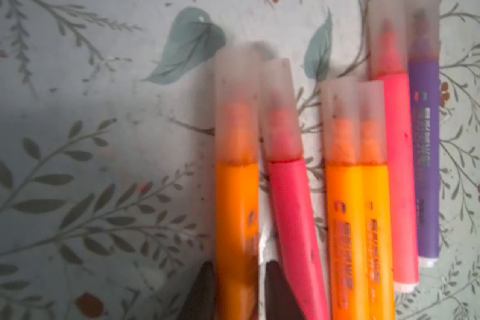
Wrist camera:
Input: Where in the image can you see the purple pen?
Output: (425, 147)
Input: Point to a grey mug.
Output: The camera can't see the grey mug from here.
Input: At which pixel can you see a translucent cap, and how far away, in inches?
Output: (386, 35), 4.7 inches
